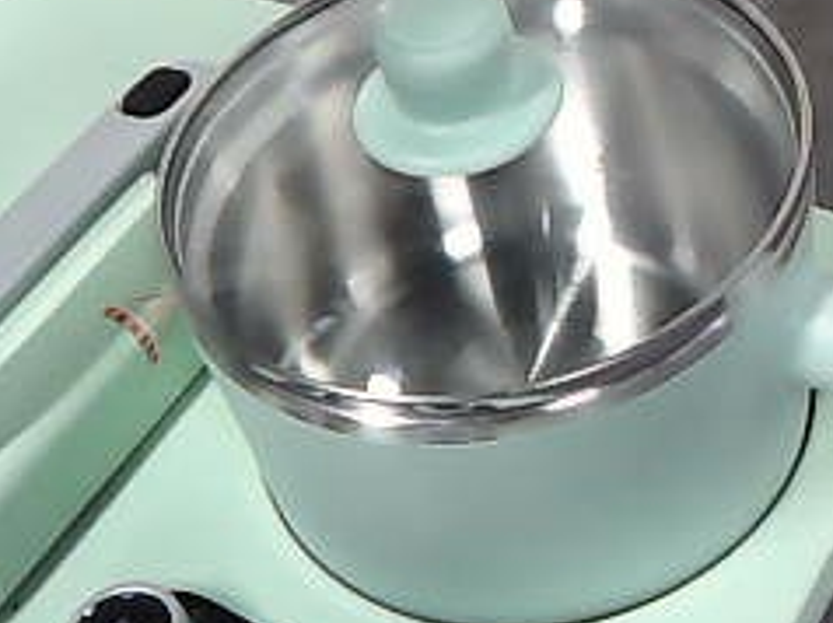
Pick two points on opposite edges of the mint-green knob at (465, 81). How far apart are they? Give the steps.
Actual size: about 4.2 cm
Edge pixels: (380, 61), (557, 103)
Size in the image = sqrt((557 - 380)^2 + (103 - 61)^2) = 182 px
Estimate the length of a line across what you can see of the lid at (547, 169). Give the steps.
Actual size: about 15.2 cm
Edge pixels: (175, 274), (808, 96)
Size in the image = sqrt((808 - 175)^2 + (274 - 96)^2) = 658 px
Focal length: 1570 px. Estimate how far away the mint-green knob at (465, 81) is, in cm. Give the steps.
Distance = focal length * actual size / size in the image = 1570 * 4.2 / 182 = 36.2 cm
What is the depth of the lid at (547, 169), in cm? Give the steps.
Distance = focal length * actual size / size in the image = 1570 * 15.2 / 658 = 36.3 cm
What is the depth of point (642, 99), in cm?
38.6
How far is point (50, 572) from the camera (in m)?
0.44
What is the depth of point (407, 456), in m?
0.34
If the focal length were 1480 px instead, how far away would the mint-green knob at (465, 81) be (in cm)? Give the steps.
Distance = focal length * actual size / size in the image = 1480 * 4.2 / 182 = 34.2 cm
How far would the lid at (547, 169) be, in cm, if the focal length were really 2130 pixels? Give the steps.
Distance = focal length * actual size / size in the image = 2130 * 15.2 / 658 = 49.2 cm
